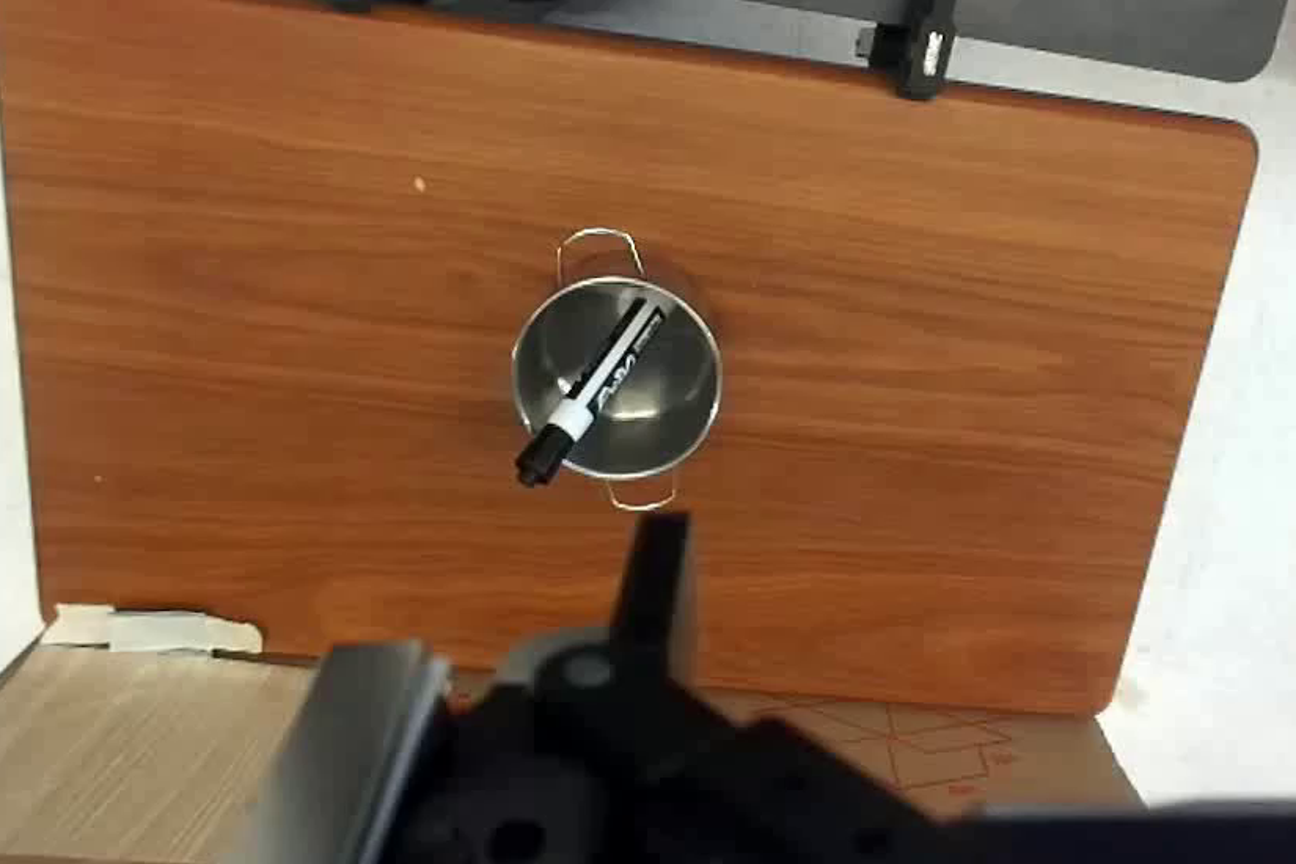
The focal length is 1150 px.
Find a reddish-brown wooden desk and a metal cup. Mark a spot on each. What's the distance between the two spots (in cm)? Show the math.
Reddish-brown wooden desk: pixel (935, 365), depth ≈ 59.1 cm
Metal cup: pixel (668, 401), depth ≈ 54.9 cm
Gap in the image plane ≈ 13.3 cm
Depth gap = 59.1 - 54.9 = 4.2 cm
Straight-line distance = sqrt(gap in the image plane^2 + depth gap^2) = sqrt(13.3^2 + 4.2^2) = 13.9 cm
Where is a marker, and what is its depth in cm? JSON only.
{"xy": [604, 379], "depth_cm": 49.6}
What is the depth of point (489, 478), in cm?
59.7
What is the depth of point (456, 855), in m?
0.107
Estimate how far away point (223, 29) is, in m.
0.515
